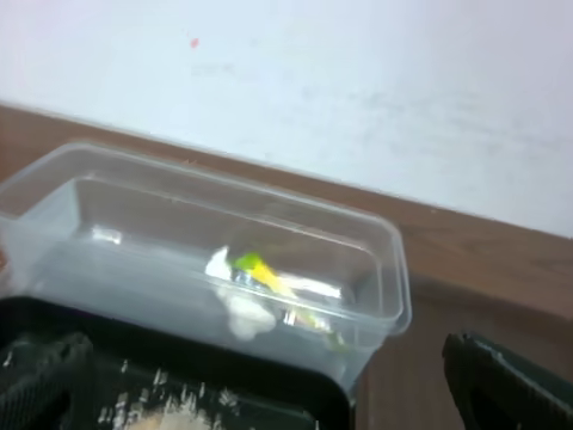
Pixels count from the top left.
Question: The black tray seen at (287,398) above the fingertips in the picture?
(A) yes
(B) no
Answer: B

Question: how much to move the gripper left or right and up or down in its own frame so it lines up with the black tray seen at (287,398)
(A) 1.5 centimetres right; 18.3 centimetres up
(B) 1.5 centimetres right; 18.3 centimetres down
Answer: B

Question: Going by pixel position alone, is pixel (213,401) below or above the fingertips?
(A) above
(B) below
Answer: B

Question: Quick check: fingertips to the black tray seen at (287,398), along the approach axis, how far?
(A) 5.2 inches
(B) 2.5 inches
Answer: A

